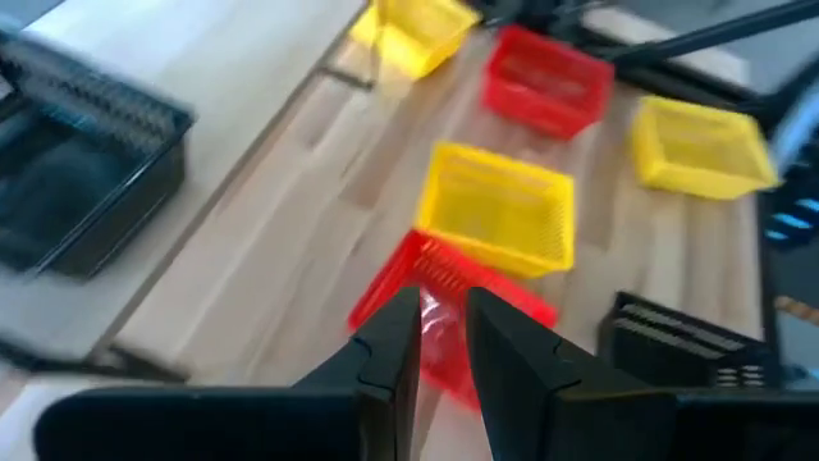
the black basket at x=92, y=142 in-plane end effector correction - left 21.9 cm, up 2.0 cm
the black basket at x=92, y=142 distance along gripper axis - 17.4 cm
